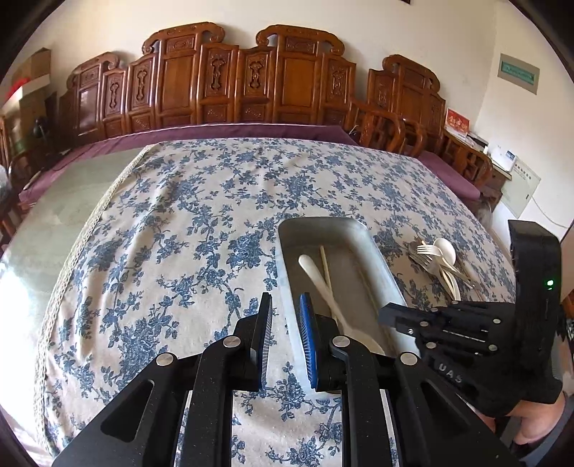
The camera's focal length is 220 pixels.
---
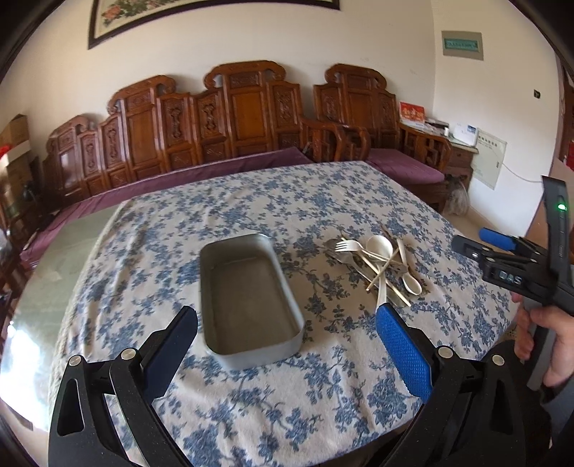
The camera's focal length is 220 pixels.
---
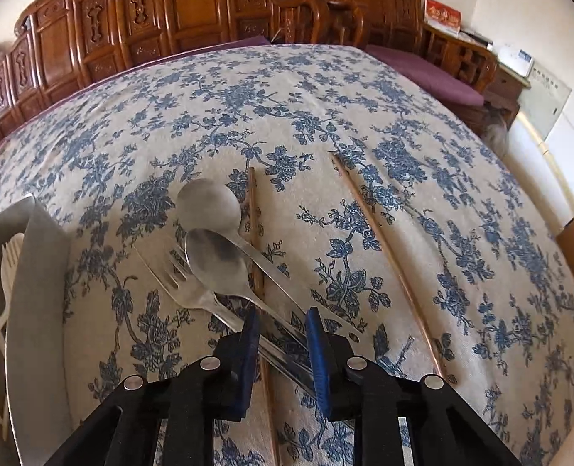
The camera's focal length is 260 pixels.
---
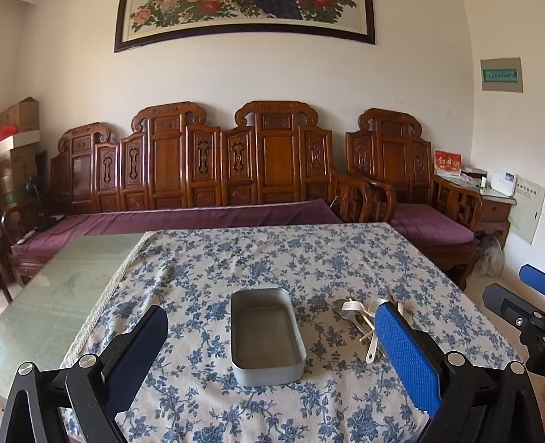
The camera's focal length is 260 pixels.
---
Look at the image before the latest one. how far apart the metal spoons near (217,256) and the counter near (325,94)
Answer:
27.1 cm or so.
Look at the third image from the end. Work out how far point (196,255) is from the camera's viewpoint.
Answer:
Estimated at 42.8 cm.
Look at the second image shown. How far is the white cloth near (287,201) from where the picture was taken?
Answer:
58.7 cm from the camera.
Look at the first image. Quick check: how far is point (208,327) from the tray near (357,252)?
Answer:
Best guess: 22.2 cm.
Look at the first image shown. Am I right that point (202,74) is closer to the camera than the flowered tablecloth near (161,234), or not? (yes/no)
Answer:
No
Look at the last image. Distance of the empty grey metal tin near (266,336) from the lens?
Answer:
47.7 cm or so.
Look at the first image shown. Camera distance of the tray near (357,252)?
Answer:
The depth is 30.8 cm.
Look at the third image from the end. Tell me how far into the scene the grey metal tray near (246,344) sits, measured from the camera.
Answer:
Its depth is about 28.0 cm.
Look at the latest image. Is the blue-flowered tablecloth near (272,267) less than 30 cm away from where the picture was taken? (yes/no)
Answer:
No
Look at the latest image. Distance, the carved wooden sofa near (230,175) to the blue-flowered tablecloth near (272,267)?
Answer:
About 97.8 cm, straight-line.
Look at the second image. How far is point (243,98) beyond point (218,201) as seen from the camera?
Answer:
Roughly 54.9 cm farther from the camera.
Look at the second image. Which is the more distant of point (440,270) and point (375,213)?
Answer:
Point (375,213) is farther.
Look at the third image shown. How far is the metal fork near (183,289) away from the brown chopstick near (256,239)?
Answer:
Around 5.7 cm, point to point.
